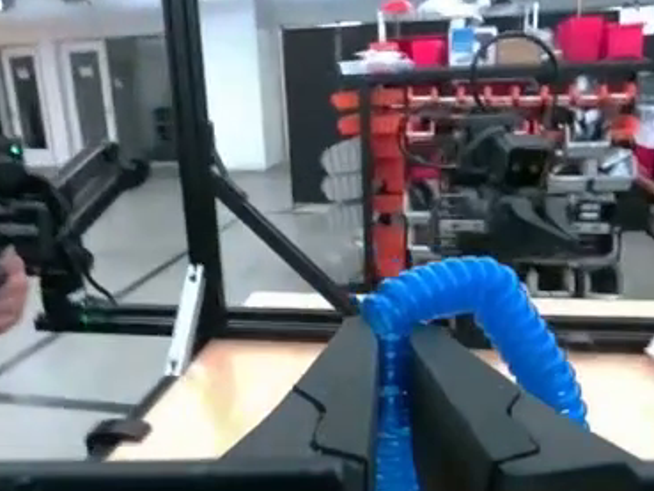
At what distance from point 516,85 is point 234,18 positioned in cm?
313.2

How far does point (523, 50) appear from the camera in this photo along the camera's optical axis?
6.823ft

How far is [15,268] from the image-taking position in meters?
0.622

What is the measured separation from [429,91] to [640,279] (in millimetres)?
1525

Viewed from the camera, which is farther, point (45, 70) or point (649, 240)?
point (45, 70)

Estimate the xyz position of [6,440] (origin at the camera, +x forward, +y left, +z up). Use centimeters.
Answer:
(199.2, 111.7, -67.9)

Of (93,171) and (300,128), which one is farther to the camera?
(300,128)

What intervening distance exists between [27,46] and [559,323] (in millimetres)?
5097

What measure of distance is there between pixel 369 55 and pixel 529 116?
2.571 feet

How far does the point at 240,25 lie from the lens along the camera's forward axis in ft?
15.102

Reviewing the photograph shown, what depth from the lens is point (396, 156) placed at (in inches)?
102.14

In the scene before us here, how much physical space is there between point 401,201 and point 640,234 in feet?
6.009

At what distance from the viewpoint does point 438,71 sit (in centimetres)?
221.9

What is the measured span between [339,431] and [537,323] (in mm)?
61

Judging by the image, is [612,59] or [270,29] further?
[270,29]

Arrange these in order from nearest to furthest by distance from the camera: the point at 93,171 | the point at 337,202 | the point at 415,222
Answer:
1. the point at 93,171
2. the point at 415,222
3. the point at 337,202

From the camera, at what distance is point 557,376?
108 mm

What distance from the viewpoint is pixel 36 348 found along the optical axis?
8.926 feet

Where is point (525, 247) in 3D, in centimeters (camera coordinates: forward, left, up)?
(50.2, -17.4, -0.2)

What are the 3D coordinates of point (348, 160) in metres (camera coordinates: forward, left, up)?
(2.758, -0.103, 0.408)

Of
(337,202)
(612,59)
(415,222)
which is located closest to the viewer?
(612,59)

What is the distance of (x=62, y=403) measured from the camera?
87.55 inches

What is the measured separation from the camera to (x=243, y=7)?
4.570m
